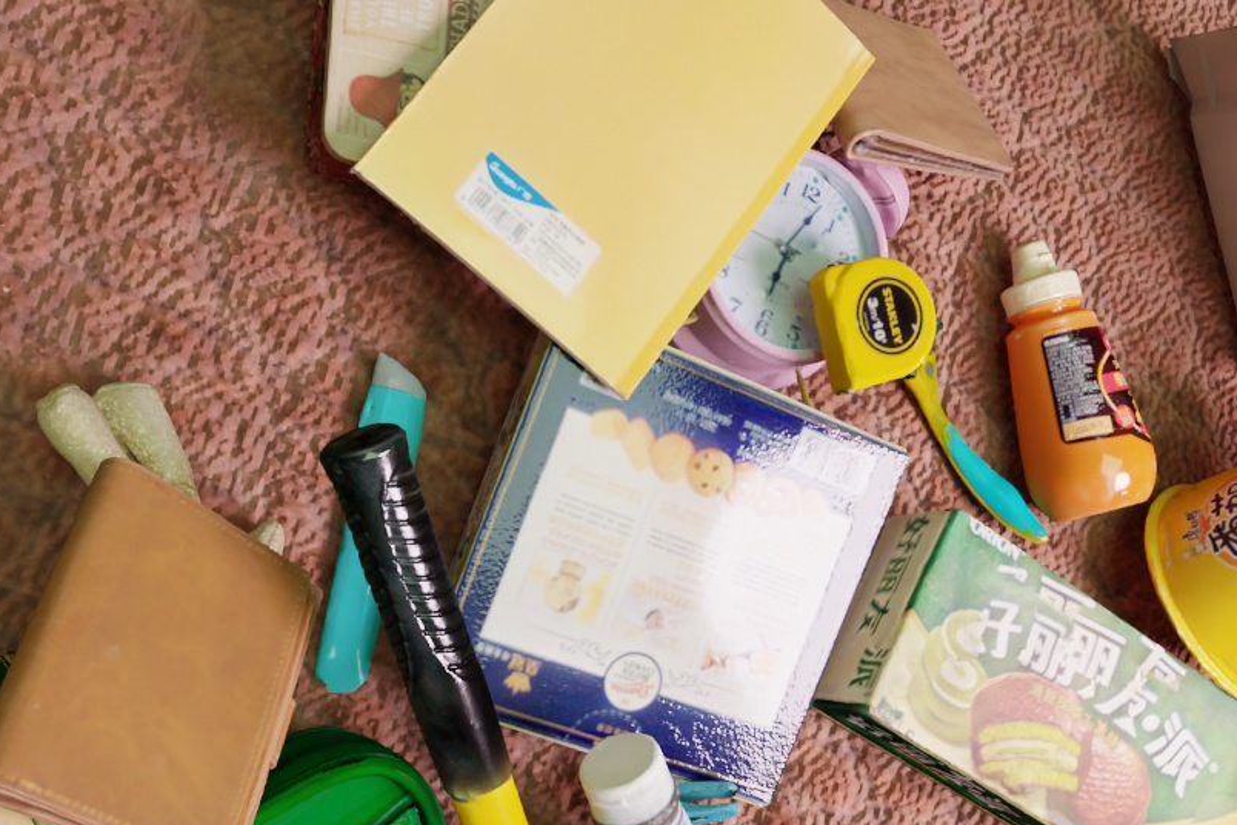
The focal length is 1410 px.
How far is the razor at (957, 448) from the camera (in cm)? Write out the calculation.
Edges: (919, 367), (1034, 542)
Physical size parallel to the image plane ≈ 11.0 cm
Size in pixels = √((1034 − 919)² + (542 − 367)²) = 209 px
Distance = focal length × physical size ÷ size in pixels = 1410 × 11.0 ÷ 209 = 74.2 cm
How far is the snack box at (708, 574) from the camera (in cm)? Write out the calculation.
Edges: (727, 372), (576, 748)
Physical size parallel to the image plane ≈ 18.6 cm
Size in pixels = √((727 − 576)² + (748 − 372)²) = 405 px
Distance = focal length × physical size ÷ size in pixels = 1410 × 18.6 ÷ 405 = 64.8 cm
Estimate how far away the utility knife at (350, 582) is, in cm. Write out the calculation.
Edges: (404, 366), (333, 692)
Physical size parallel to the image plane ≈ 14.8 cm
Size in pixels = √((404 − 333)² + (692 − 366)²) = 334 px
Distance = focal length × physical size ÷ size in pixels = 1410 × 14.8 ÷ 334 = 62.5 cm
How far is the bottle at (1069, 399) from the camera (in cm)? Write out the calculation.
Edges: (1034, 239), (1102, 514)
Physical size parallel to the image plane ≈ 15.0 cm
Size in pixels = √((1102 − 1034)² + (514 − 239)²) = 283 px
Distance = focal length × physical size ÷ size in pixels = 1410 × 15.0 ÷ 283 = 74.7 cm
